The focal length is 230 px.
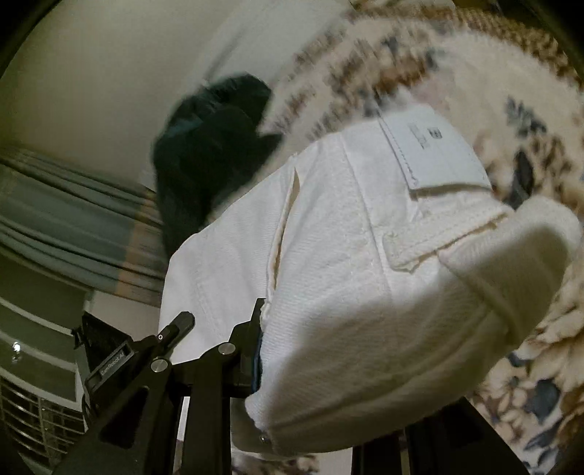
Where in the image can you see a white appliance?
(40, 402)

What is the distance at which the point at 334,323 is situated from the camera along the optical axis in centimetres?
8.9

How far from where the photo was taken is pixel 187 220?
1.331 metres

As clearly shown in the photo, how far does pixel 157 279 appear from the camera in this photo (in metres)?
1.835

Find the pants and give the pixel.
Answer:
(365, 274)

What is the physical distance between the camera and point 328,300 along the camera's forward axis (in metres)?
0.096

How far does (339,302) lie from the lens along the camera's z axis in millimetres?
93

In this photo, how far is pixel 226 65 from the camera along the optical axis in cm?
130.2
